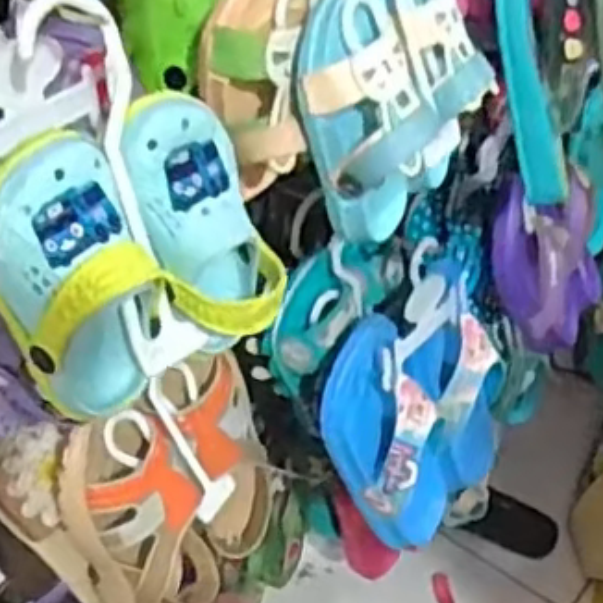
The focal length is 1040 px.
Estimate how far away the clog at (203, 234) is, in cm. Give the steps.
Edges: (145, 95), (248, 338)
Real span ≈ 11.3 cm
Span in pixels = √((248 − 145)² + (338 − 95)²) = 264 px
Distance = focal length × real span ÷ span in pixels = 1040 × 11.3 ÷ 264 = 44.5 cm
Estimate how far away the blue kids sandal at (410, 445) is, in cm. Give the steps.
Edges: (388, 317), (389, 547)
Real span ≈ 17.0 cm
Span in pixels = √((389 − 388)² + (547 − 317)²) = 230 px
Distance = focal length × real span ÷ span in pixels = 1040 × 17.0 ÷ 230 = 76.9 cm
